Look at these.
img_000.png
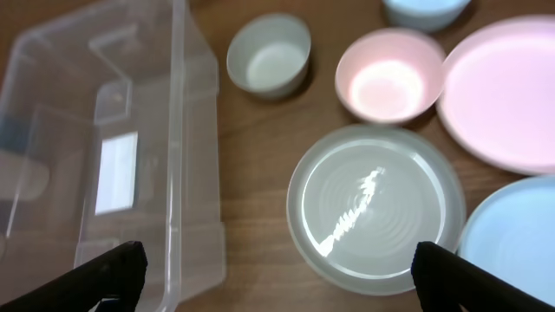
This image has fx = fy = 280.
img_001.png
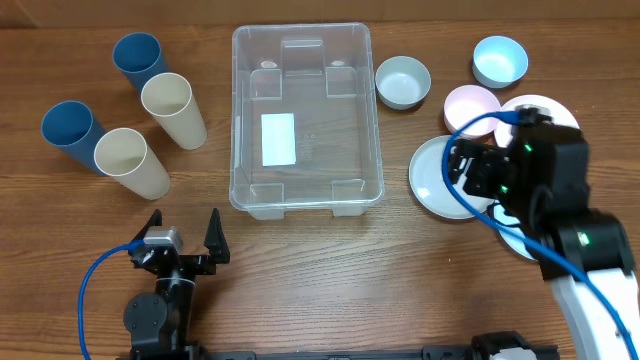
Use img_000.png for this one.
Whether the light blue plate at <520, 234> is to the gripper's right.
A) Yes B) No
A) Yes
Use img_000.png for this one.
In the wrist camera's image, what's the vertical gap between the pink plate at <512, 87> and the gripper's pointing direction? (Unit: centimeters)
0.9 cm up.
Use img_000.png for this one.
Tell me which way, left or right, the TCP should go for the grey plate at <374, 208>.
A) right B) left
A) right
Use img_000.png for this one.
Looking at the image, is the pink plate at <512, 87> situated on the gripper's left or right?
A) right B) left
A) right
